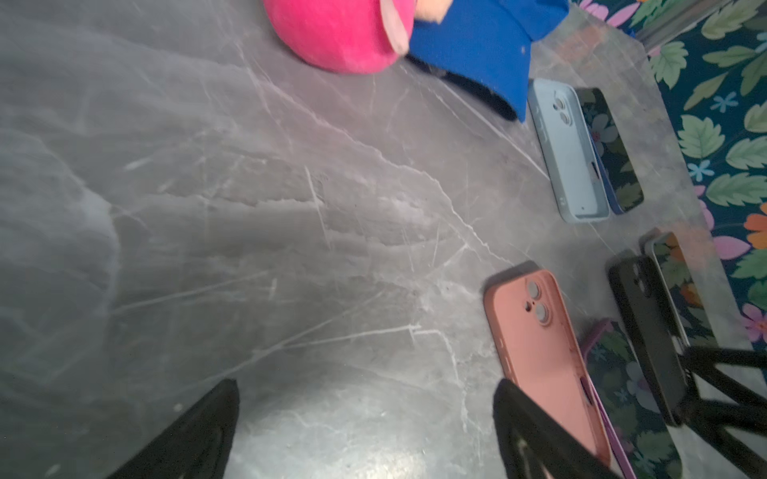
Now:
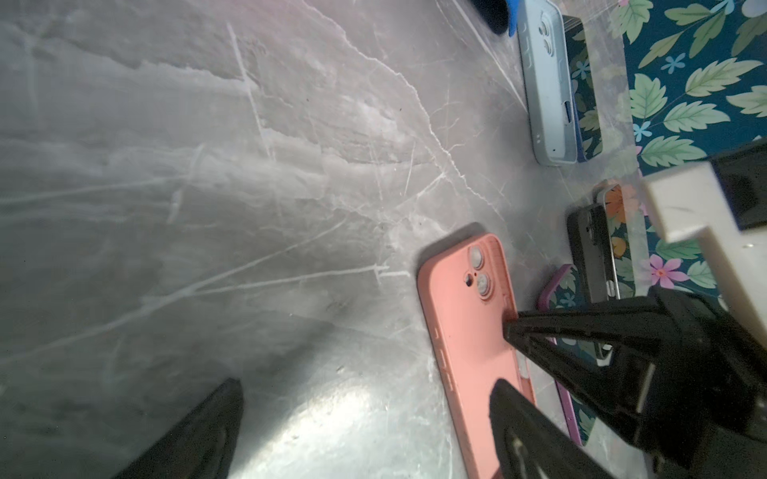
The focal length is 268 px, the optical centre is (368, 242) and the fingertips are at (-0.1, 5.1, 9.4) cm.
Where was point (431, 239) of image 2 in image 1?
[458, 301]
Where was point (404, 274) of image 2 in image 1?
[435, 332]
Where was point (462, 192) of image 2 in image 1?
[486, 258]
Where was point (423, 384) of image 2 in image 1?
[458, 434]
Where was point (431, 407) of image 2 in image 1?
[467, 457]
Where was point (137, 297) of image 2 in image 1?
[250, 350]
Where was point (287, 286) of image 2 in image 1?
[342, 342]
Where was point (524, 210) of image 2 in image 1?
[554, 268]
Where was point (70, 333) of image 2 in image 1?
[214, 373]
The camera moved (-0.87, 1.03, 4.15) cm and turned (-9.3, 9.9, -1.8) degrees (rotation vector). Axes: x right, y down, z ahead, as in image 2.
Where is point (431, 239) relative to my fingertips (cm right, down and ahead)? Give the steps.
In image 1: (458, 301)
Lens distortion: small
With the camera's turn undone = (458, 301) rotated by (9.3, -9.9, 1.8) degrees = (406, 257)
Parallax in x = 406 - 431 = -25 px
Pixels from centre = 406 - 368 = 38 px
Depth = (focal length * move right - pixels from centre * move ahead) / parallax = (268 * (-0.87) - 38 * 4.15) / (-25) = (-233.16 - 157.7) / (-25) = -390.86 / (-25) = 15.6 cm
Right of the camera = (x - centre x) * depth / focal length = (431 - 368) * 15.6 / 268 = 3.7 cm
Down from the camera = (y - centre y) * depth / focal length = (239 - 242) * 15.6 / 268 = -0.2 cm
Offset = (right, down, depth) - fingertips = (3.7, -0.2, 15.6) - (-0.1, 5.1, 9.4) = (3.8, -5.3, 6.2) cm
Between the fingers? no
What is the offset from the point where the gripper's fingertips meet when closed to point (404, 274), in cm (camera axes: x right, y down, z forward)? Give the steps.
In image 1: (435, 332)
Lens distortion: small
With the camera's turn undone = (435, 332) rotated by (9.3, -9.9, 1.8) degrees = (384, 285)
Parallax in x = 384 - 404 = -20 px
Pixels from centre = 384 - 368 = 16 px
Depth = (focal length * move right - pixels from centre * move ahead) / parallax = (268 * (-0.87) - 16 * 4.15) / (-20) = (-233.16 - 66.4) / (-20) = -299.56 / (-20) = 15.0 cm
Right of the camera = (x - centre x) * depth / focal length = (404 - 368) * 15.0 / 268 = 2.0 cm
Down from the camera = (y - centre y) * depth / focal length = (274 - 242) * 15.0 / 268 = 1.8 cm
Offset = (right, down, depth) - fingertips = (2.0, 1.8, 15.0) - (-0.1, 5.1, 9.4) = (2.1, -3.3, 5.6) cm
Between the fingers? no
